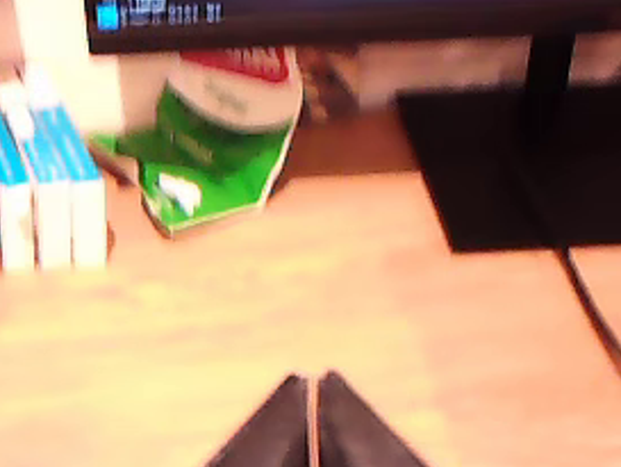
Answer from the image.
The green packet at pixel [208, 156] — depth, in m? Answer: Looks like 0.596 m.
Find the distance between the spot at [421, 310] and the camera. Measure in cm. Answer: 50.7 cm from the camera.
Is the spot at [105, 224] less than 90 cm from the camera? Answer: yes
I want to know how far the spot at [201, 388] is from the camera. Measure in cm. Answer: About 46.2 cm.
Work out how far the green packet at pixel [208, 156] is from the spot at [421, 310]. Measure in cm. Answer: Close to 16.7 cm.
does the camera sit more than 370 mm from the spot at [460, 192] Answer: yes
